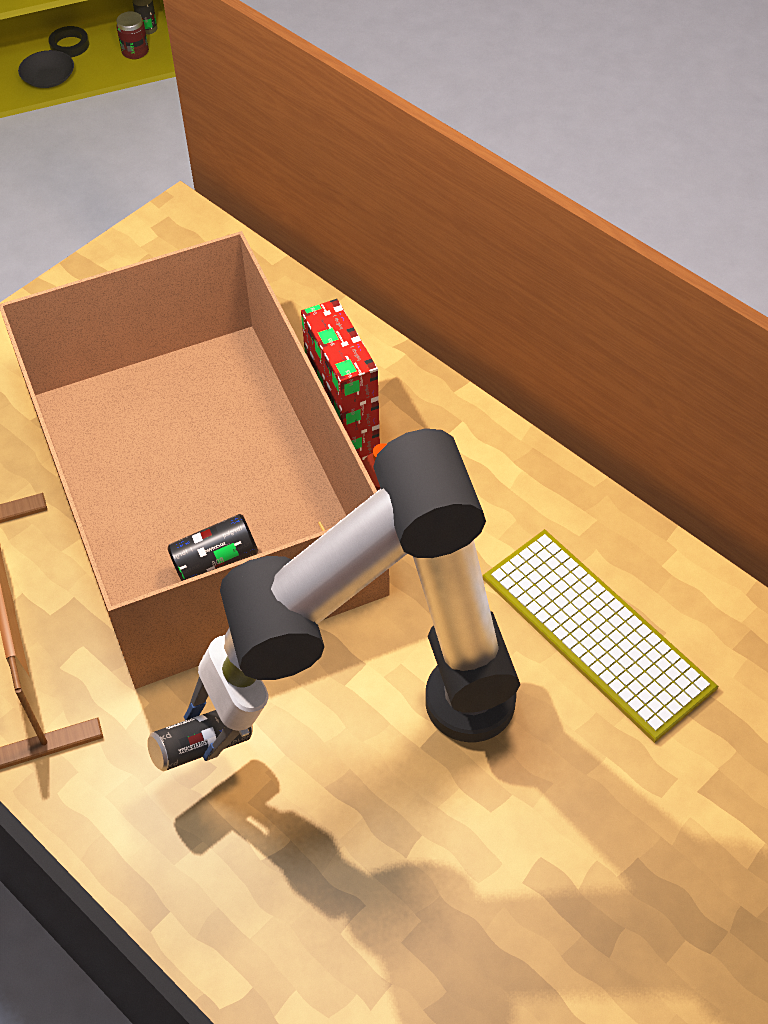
In this image, the depth of the box at <344, 372> is roughly 2.07 metres.
The photo places the spot at pixel <208, 753> at a depth of 1.82 metres.
Measured from the camera, the can at <213, 547> is 2.04 metres away.
The distance from the camera to the keyboard at <600, 635> comes out to 2.04 metres.
The photo places the spot at pixel <590, 535> at a depth of 2.16 metres.
Of the two, the spot at pixel <365, 27> and the spot at pixel <606, 628>, the farther is the spot at pixel <365, 27>.
Out of the spot at pixel <119, 408> and the spot at pixel <179, 629>, the one further from the camera is the spot at pixel <119, 408>.
